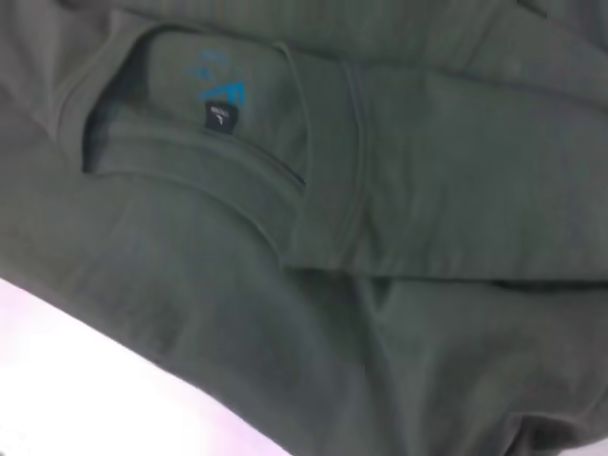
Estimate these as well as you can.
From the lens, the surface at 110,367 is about 32 cm away.
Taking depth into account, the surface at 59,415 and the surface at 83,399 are 2 cm apart.
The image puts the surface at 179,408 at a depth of 29 cm.
